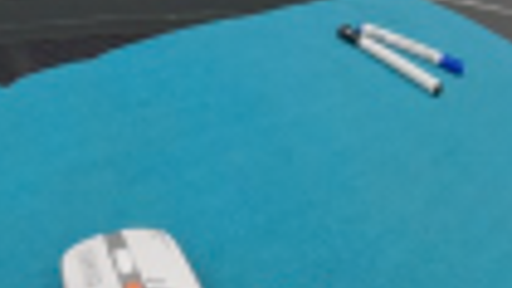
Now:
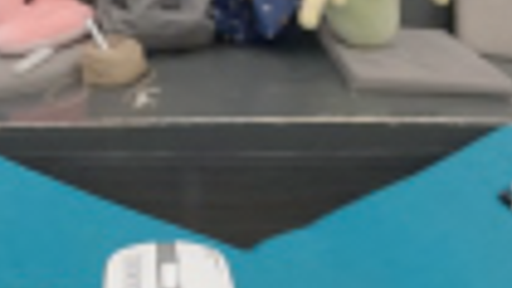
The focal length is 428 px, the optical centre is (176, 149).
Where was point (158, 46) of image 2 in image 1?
out of view
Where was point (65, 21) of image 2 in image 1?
out of view
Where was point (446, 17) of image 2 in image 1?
out of view
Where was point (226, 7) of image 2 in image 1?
out of view
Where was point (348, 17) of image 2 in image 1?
out of view
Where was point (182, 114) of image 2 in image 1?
out of view
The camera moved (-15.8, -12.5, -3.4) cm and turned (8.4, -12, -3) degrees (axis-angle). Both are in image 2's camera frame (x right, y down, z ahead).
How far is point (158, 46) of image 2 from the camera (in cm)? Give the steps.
In image 1: out of view, so can't triangulate
Depth by eye ≈ 107.9 cm
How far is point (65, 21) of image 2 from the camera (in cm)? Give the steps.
In image 1: out of view, so can't triangulate
Depth by eye ≈ 107.8 cm
